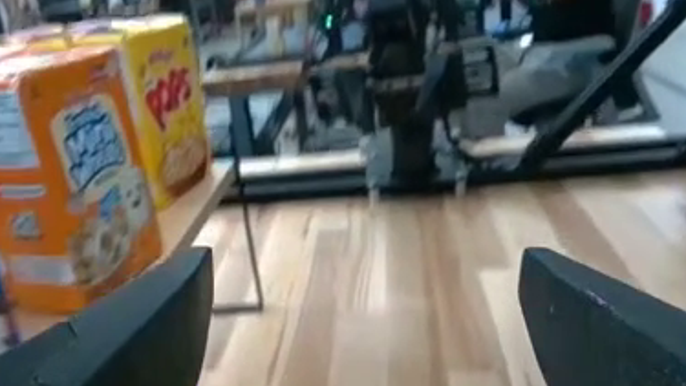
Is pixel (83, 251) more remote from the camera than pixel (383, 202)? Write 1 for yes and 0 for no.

0

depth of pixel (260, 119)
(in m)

2.020 m

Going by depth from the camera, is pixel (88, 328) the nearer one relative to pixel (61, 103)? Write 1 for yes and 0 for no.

1

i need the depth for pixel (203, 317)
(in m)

0.100 m

